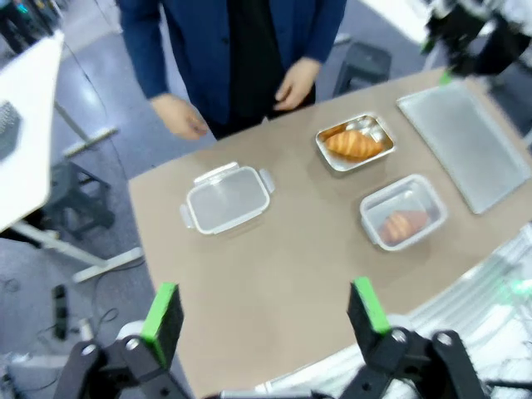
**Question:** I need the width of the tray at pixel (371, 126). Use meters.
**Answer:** 0.122 m

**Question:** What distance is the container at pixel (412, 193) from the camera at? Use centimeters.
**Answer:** 68.5 cm

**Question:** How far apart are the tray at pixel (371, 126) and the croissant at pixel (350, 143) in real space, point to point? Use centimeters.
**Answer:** 9.9 cm

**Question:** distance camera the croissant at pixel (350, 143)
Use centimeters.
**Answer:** 71.6 cm

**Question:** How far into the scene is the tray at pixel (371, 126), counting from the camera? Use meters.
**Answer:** 0.752 m

